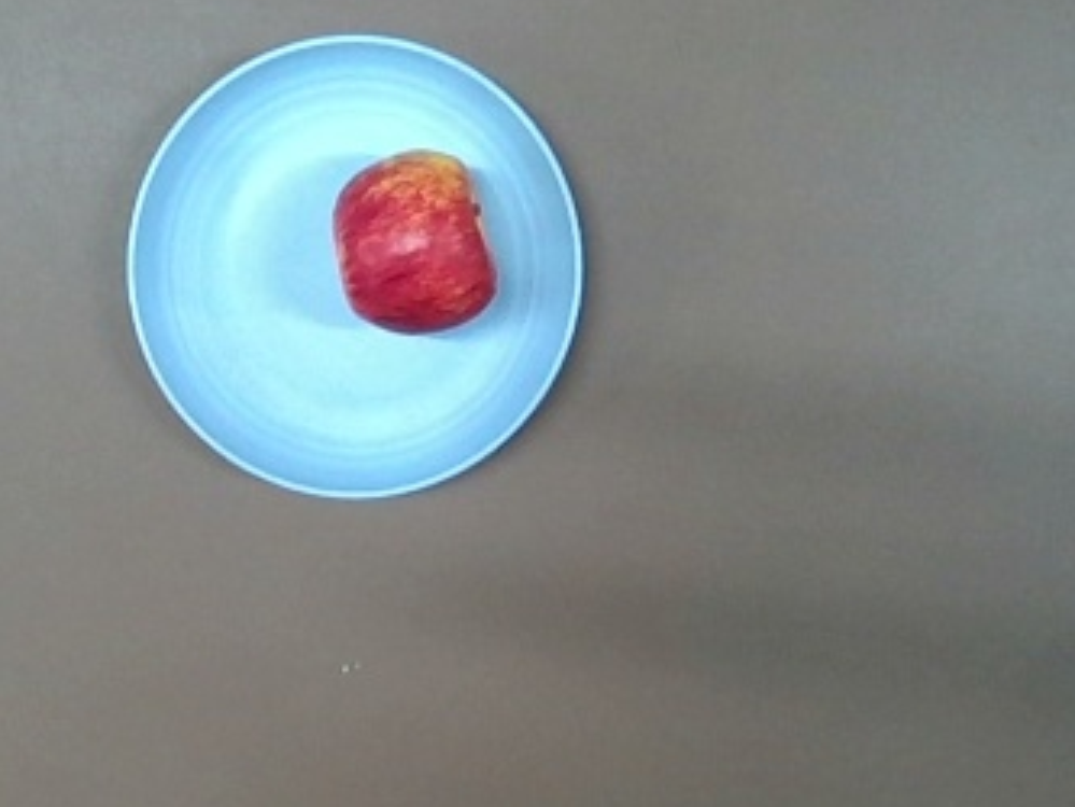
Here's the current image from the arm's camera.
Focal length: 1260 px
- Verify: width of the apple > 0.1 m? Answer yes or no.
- No.
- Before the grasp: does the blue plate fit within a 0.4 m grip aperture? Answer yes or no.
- Yes.
